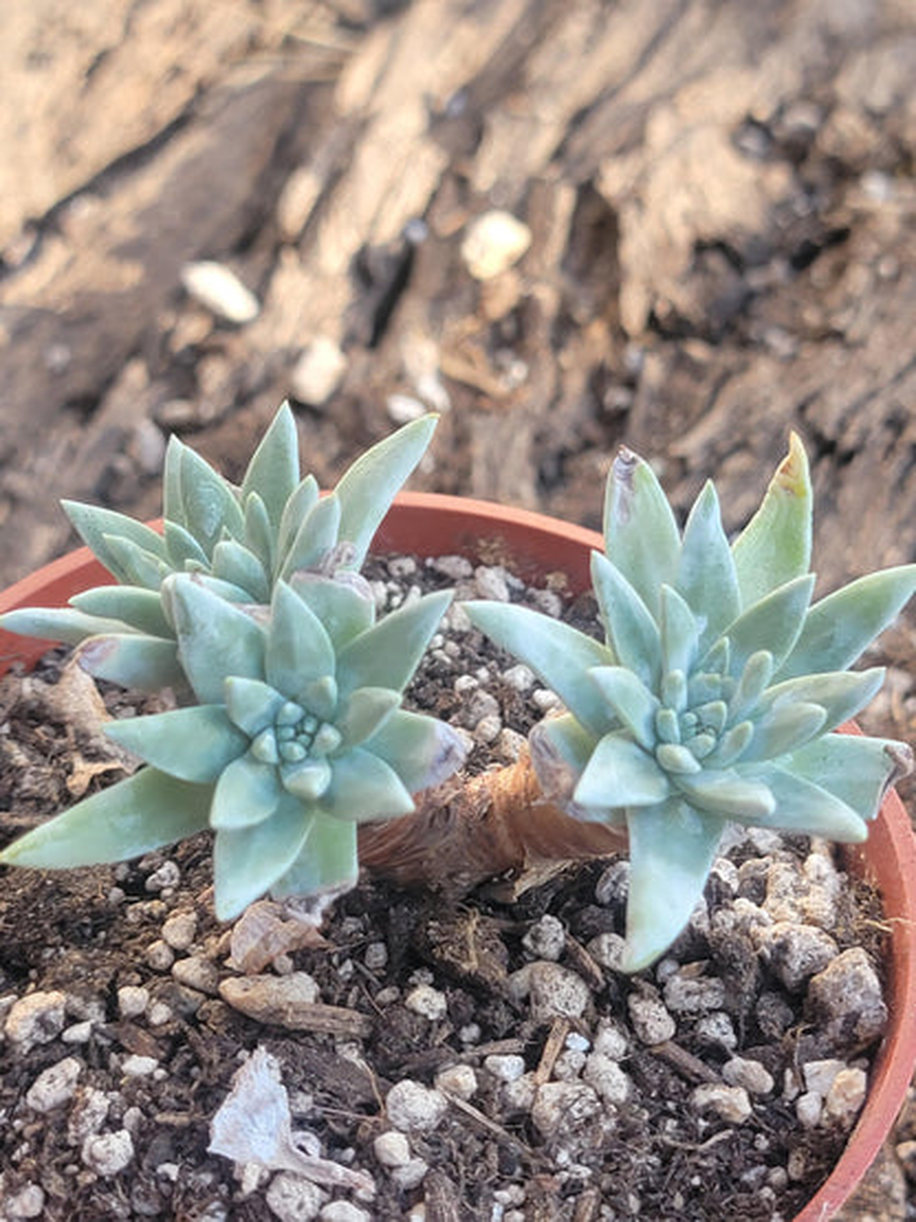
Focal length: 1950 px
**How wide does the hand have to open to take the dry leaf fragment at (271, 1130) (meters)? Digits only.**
0.008

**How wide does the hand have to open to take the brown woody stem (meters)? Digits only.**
0.011

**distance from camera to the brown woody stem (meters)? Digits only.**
0.209

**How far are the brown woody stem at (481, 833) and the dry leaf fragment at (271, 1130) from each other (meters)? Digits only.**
0.038

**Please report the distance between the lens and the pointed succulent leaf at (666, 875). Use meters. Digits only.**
0.177

